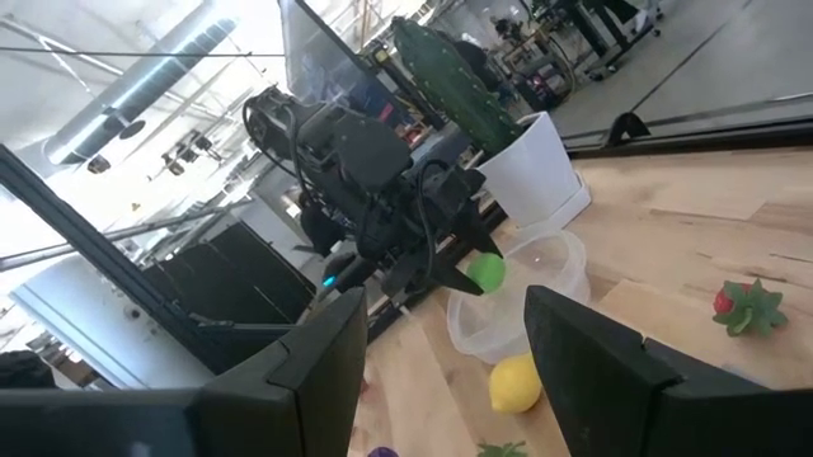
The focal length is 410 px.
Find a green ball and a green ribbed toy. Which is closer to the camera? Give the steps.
Green ball: pixel (487, 268), depth: about 47.3 cm
Green ribbed toy: pixel (447, 81), depth: about 55.5 cm
Compare the depths: 47.3 < 55.5
Closer: green ball
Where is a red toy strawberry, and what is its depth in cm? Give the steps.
Location: (746, 305)
Endpoints: (749, 285), (751, 328)
Size in pixels = sqrt((751 - 749)^2 + (328 - 285)^2) = 43 px
Physical size: about 2.8 cm
Depth = focal length * physical size / size in pixels = 410 * 2.8 / 43 = 26.7 cm
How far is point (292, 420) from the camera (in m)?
0.06
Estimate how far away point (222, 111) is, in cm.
476.6
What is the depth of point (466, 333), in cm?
47.4
